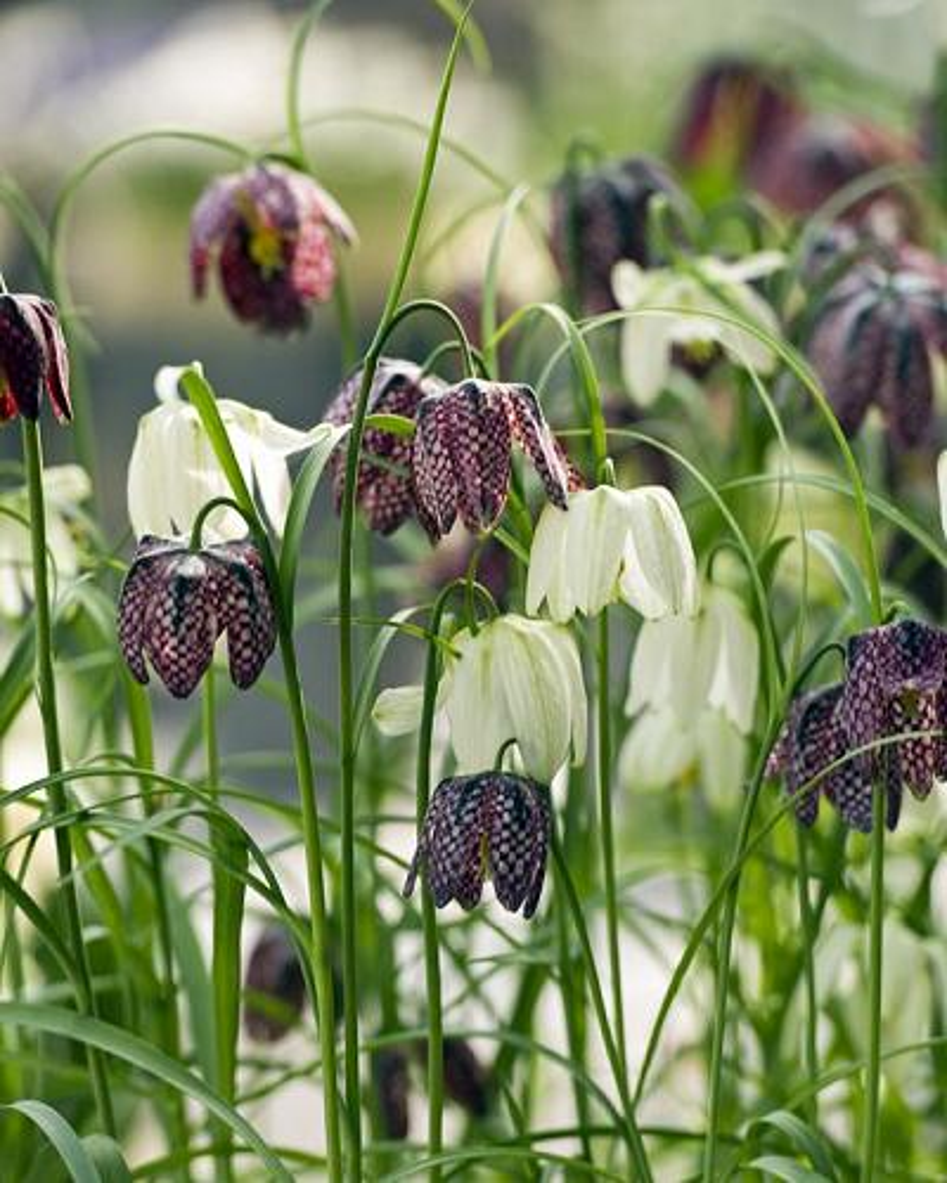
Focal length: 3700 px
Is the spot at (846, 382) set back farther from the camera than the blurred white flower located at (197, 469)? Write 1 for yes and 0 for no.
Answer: 1
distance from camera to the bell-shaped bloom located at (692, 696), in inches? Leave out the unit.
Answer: 34.7
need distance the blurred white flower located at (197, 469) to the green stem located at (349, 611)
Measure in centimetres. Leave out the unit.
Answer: 8.0
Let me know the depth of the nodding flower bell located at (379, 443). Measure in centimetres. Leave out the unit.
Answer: 82.4
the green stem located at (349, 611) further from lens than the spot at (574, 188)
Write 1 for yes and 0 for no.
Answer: 0
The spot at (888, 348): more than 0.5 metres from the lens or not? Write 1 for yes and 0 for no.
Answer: 1
